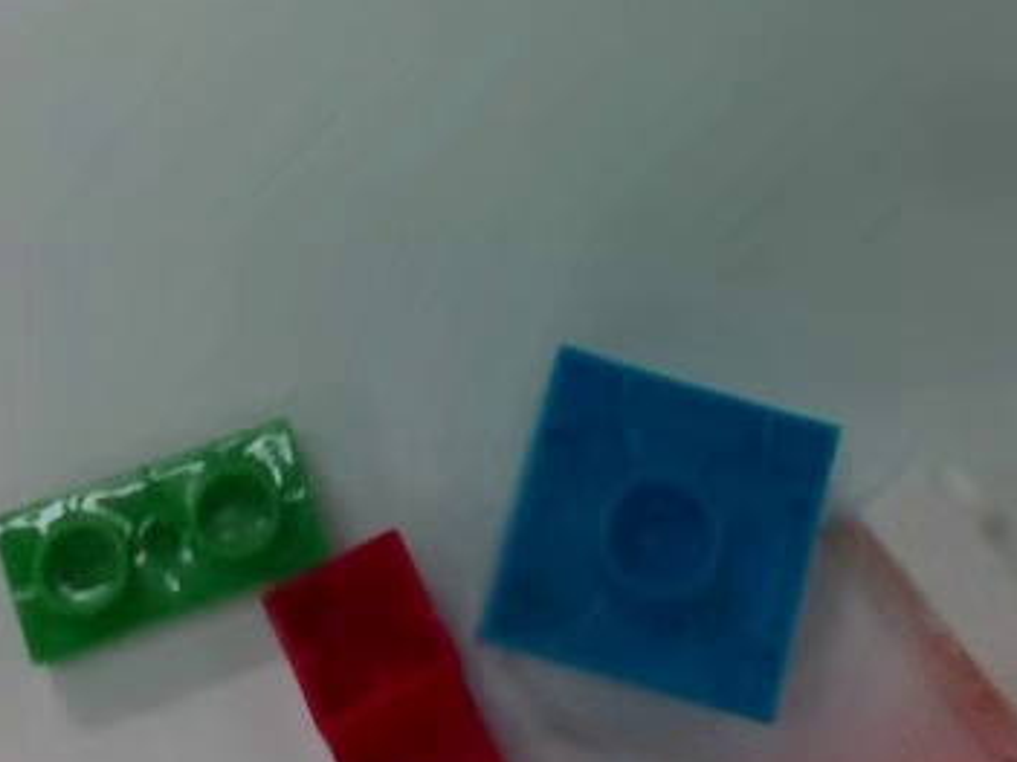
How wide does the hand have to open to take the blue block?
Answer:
3.2 centimeters
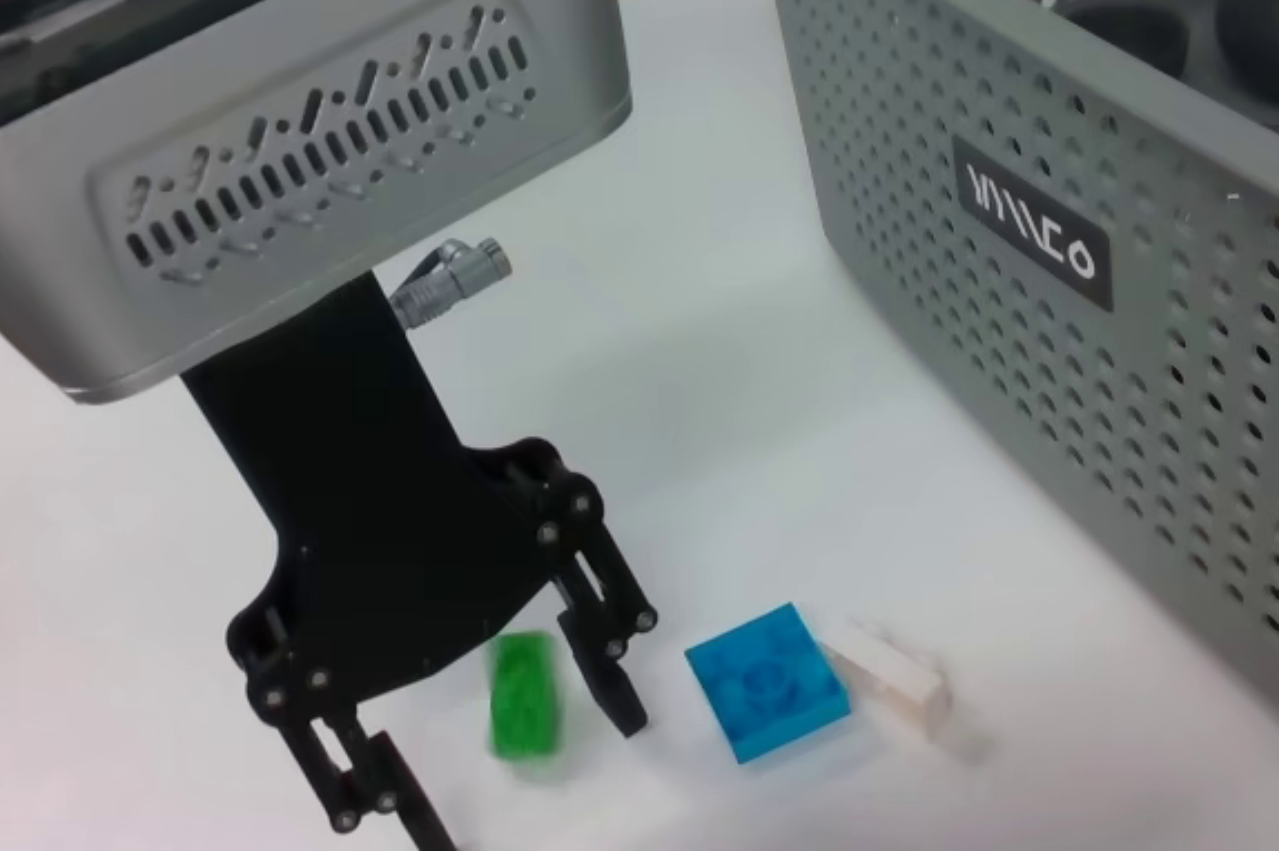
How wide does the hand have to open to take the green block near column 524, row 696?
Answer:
1.9 centimeters
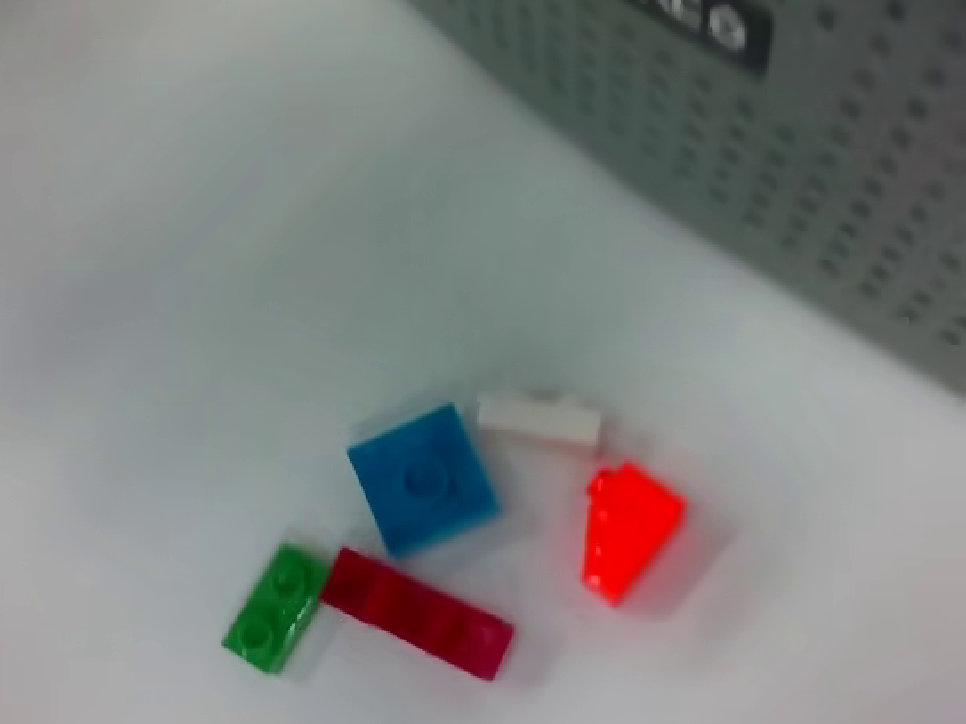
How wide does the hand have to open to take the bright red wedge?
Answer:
2.1 centimeters
